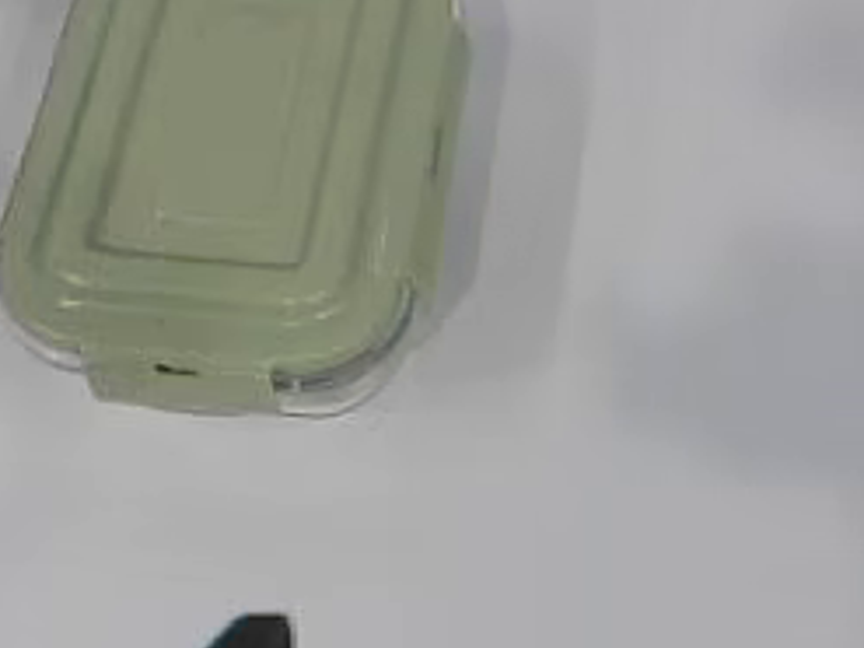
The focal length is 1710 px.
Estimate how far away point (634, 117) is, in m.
0.519
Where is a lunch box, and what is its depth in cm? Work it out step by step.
Pixel: (236, 152)
Edges: (32, 136), (448, 192)
Span in pixels = √((448 − 32)² + (192 − 136)²) = 420 px
Physical span ≈ 10.7 cm
Distance = focal length × physical span / span in pixels = 1710 × 10.7 / 420 = 43.6 cm
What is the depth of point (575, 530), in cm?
45.5
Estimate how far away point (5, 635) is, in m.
0.438
